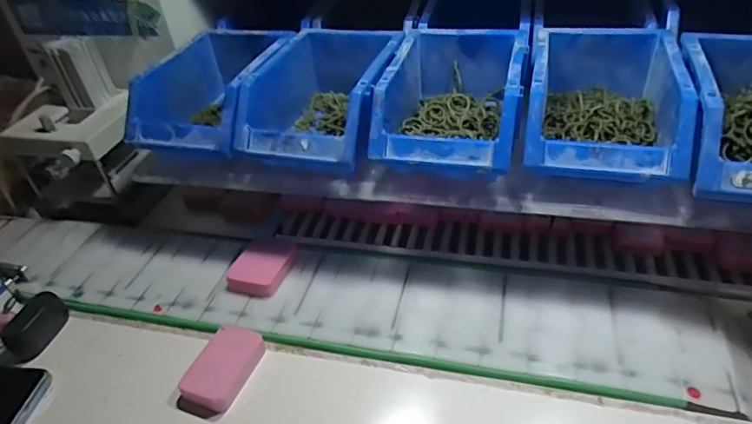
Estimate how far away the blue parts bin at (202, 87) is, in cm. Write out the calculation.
Opposite edges: (124, 140), (293, 32)
Physical span ~ 21.5 cm
Span in pixels = sqrt((293 - 124)**2 + (140 - 32)**2) = 201 px
Focal length ~ 510 px
Depth = focal length * physical span / span in pixels = 510 * 21.5 / 201 = 54.6 cm
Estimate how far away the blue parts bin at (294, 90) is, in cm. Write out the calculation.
Opposite edges: (235, 148), (402, 32)
Physical span ~ 20.9 cm
Span in pixels = sqrt((402 - 235)**2 + (148 - 32)**2) = 203 px
Depth = focal length * physical span / span in pixels = 510 * 20.9 / 203 = 52.5 cm
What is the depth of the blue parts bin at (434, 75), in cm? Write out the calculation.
Opposite edges: (373, 101), (519, 101)
Physical span ~ 14.0 cm
Span in pixels = 519 - 373 = 146 px
Depth = focal length * physical span / span in pixels = 510 * 14.0 / 146 = 48.9 cm
